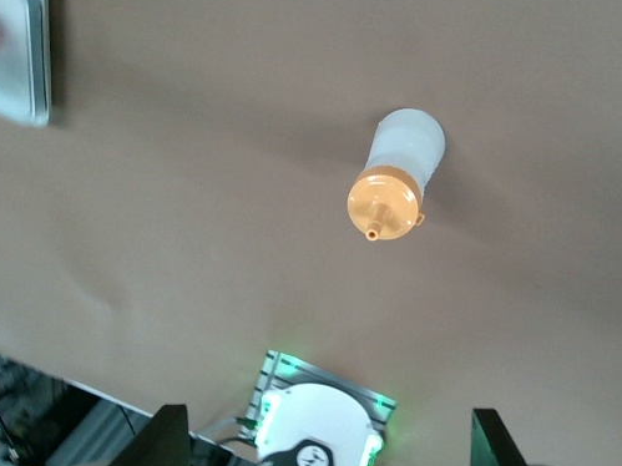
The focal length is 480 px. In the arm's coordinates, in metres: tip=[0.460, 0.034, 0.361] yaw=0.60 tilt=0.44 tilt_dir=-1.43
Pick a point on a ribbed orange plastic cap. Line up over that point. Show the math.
Ribbed orange plastic cap: pixel (383, 206)
Where the gripper would land: (407, 183)
Error right in the picture ≈ -0.015 m
Error up in the picture ≈ -0.014 m
Picture right, in the arm's axes = (cos(yaw), sin(yaw)) = (cos(0.60), sin(0.60)) = (0.825, 0.565)
Picture up, in the arm's axes = (-sin(yaw), cos(yaw)) = (-0.565, 0.825)
Move = error right × picture right + error up × picture up = -0.015 × (0.825, 0.565) + (-0.014) × (-0.565, 0.825) = (-0.004, -0.020) m
Goal = tip + move = (0.460, 0.034) + (-0.004, -0.020) = (0.456, 0.014) m
Distance to move = √((-0.004)² + (-0.020)²) = 0.02040 m
Lined up before moving (within 0.02 m)? 0.02040 ≥ 0.02, so no
